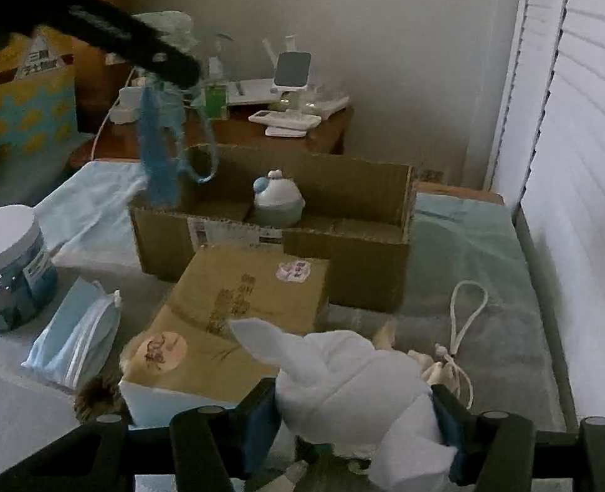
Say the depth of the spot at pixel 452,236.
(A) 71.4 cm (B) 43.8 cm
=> (B)
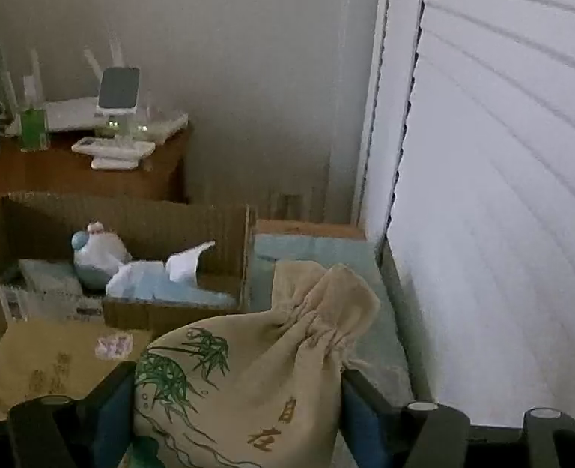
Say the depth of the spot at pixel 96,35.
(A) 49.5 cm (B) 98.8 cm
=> (B)
